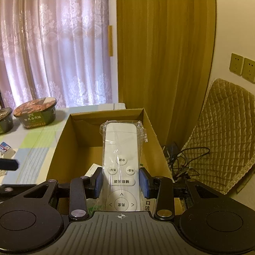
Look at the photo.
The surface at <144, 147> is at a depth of 42 centimetres.
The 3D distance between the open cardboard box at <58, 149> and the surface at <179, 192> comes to 28 centimetres.
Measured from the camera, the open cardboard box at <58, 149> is 29 centimetres away.
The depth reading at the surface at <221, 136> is 56 centimetres.
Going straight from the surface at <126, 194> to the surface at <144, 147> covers 30 centimetres.
